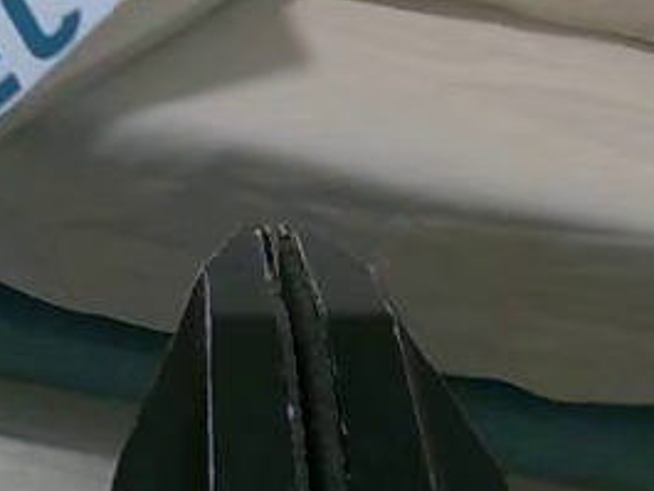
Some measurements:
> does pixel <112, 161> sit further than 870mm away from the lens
No.
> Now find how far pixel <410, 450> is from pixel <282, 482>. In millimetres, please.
About 10mm, straight-line.
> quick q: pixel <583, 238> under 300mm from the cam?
No.
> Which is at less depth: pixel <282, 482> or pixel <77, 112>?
It's pixel <282, 482>.
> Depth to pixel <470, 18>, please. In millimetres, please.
382mm, roughly.
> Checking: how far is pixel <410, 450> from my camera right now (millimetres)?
The depth is 77mm.
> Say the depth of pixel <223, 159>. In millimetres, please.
About 365mm from the camera.
